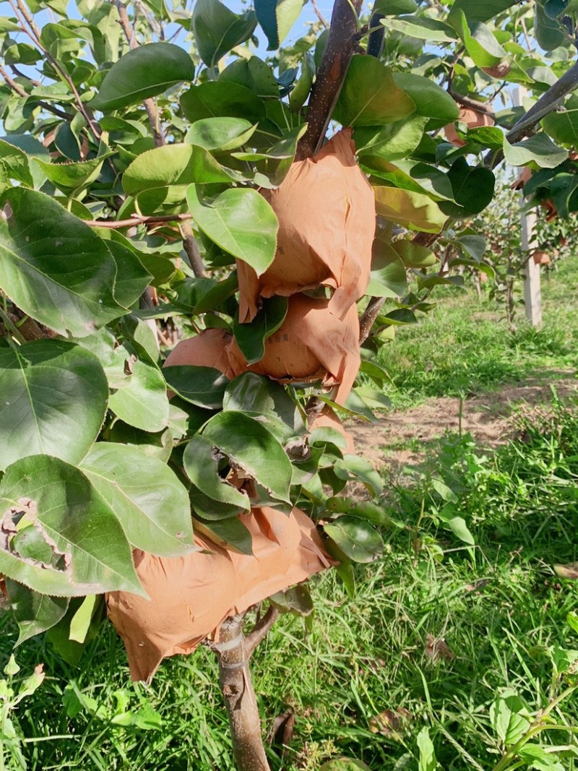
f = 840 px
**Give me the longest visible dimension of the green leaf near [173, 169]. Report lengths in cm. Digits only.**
8.9

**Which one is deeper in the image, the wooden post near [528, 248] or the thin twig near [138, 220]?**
wooden post

